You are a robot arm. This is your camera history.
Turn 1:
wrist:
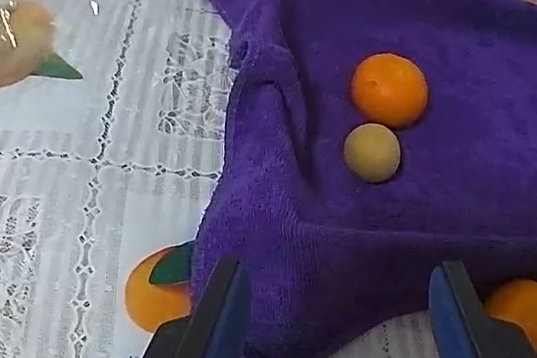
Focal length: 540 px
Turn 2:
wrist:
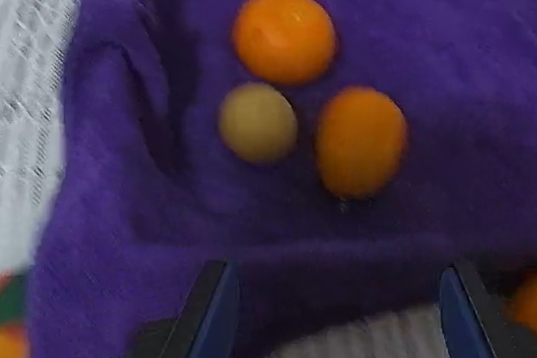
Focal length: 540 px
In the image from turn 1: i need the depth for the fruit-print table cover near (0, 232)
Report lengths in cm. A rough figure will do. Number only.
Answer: 18
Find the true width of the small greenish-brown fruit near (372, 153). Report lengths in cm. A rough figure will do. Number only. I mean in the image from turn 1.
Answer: 3
